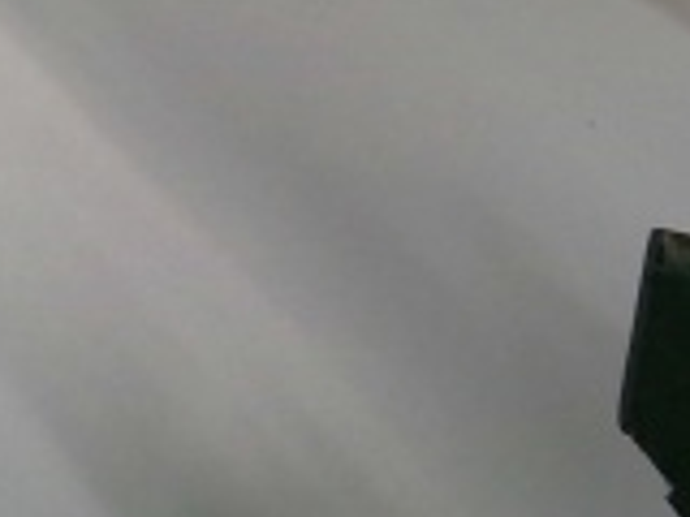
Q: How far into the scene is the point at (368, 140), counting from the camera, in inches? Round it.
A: Roughly 7 inches.
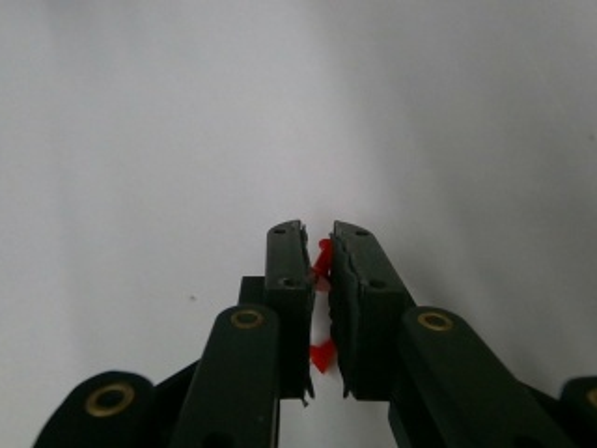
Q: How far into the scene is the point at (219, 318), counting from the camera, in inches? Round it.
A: Roughly 3 inches.
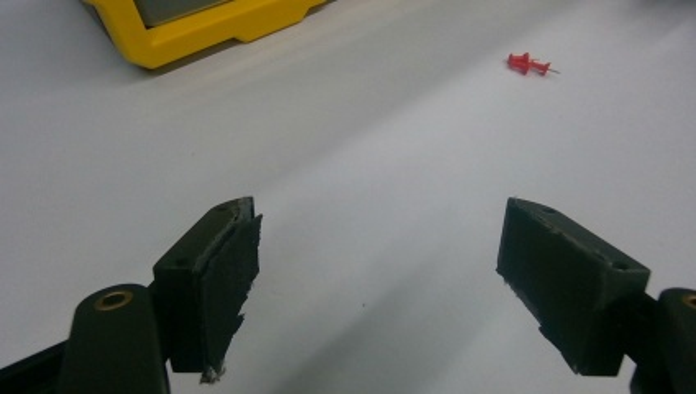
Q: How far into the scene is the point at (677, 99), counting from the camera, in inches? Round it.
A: Roughly 10 inches.
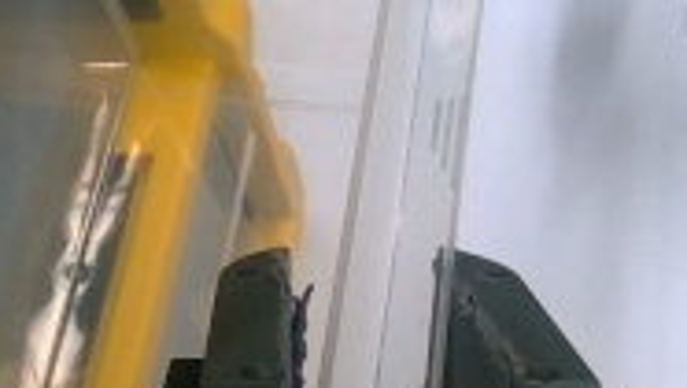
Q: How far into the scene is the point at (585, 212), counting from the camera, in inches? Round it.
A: Roughly 12 inches.
